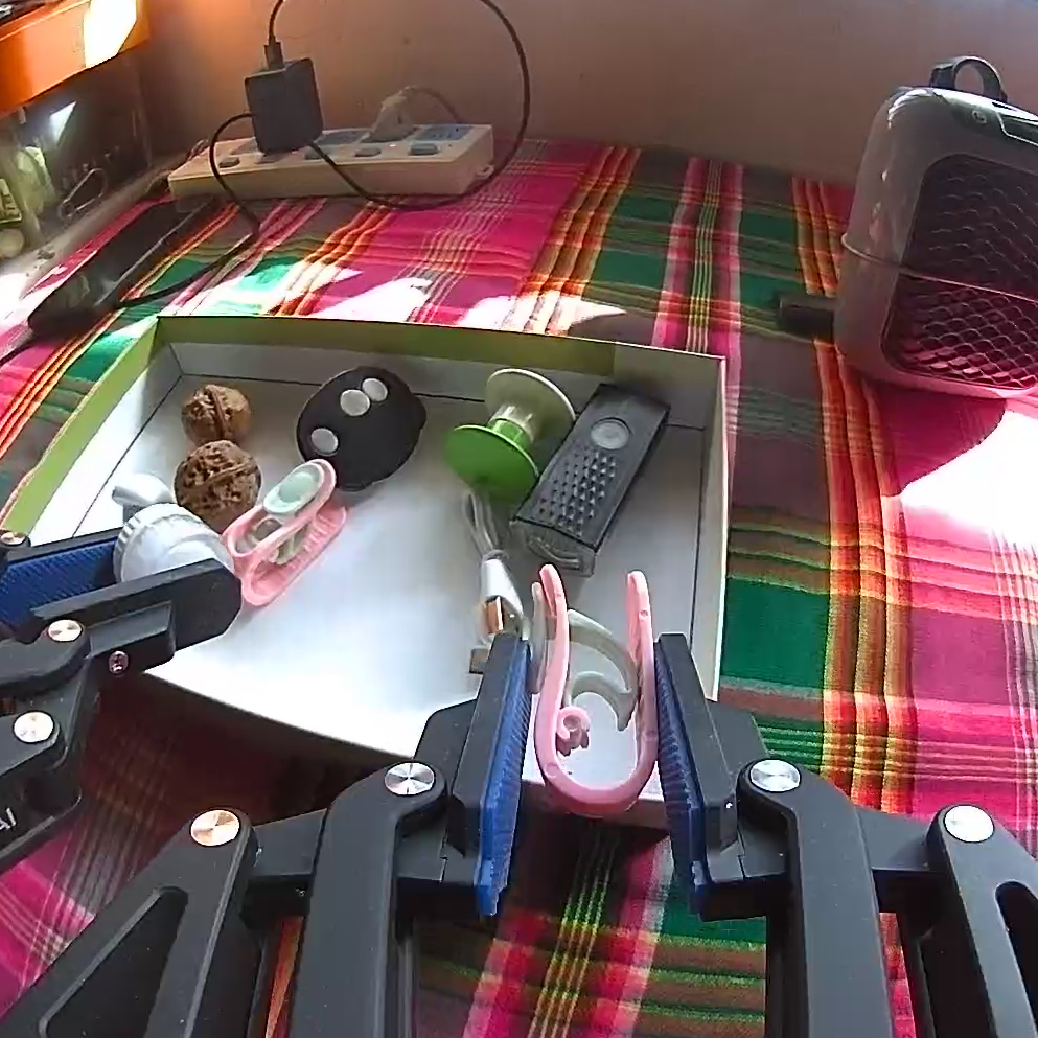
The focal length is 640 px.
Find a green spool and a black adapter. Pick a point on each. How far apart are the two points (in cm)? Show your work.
Green spool: at (502, 455), depth ≈ 19.3 cm
Black adapter: at (281, 96), depth ≈ 35.0 cm
Difference across the image ≈ 32.3 cm
Depth difference = 35.0 − 19.3 = 15.7 cm
Straight-line distance = √(difference across the image² + depth difference²) = √(32.3² + 15.7²) = 35.9 cm
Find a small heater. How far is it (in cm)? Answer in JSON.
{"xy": [978, 218], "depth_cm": 18.9}
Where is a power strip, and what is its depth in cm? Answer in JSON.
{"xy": [443, 157], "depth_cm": 35.8}
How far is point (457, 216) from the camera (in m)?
0.352
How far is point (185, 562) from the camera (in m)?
0.122
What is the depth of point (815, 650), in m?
0.183
